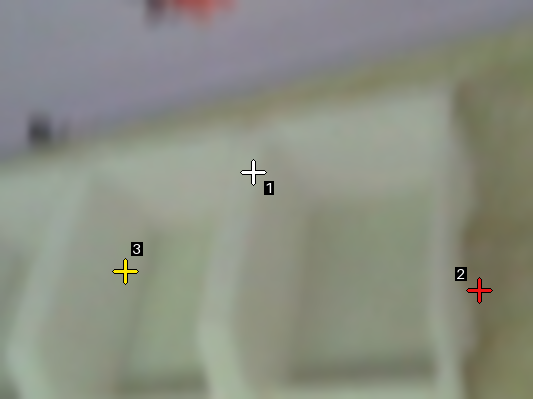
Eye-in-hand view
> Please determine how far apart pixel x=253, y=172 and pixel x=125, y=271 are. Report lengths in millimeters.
130 mm
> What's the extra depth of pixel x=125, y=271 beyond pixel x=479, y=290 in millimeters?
97 mm
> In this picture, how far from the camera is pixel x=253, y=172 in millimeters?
425 mm
